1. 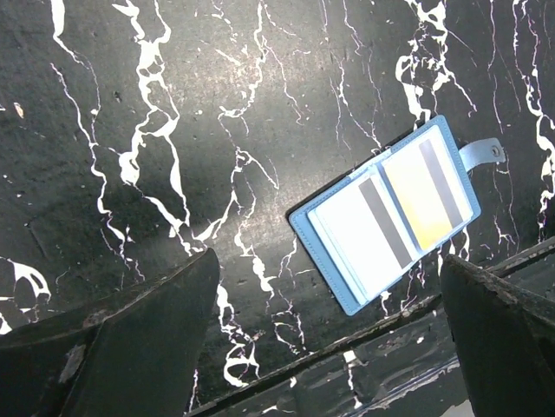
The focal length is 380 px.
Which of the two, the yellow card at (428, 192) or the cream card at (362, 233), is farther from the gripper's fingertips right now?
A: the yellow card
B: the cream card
A: the yellow card
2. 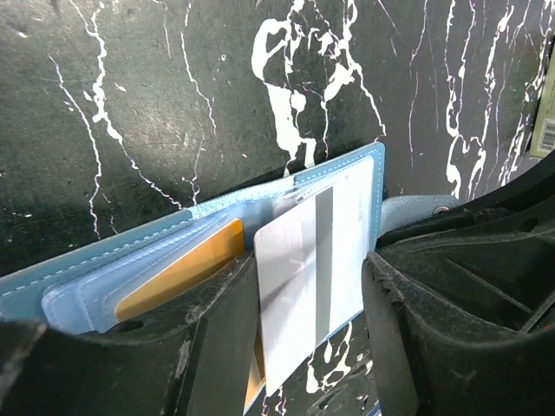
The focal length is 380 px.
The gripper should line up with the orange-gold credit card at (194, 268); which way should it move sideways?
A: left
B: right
A: left
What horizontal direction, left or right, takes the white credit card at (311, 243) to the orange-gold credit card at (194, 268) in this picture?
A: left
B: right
A: left
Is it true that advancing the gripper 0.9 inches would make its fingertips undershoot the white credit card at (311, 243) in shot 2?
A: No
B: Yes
A: No
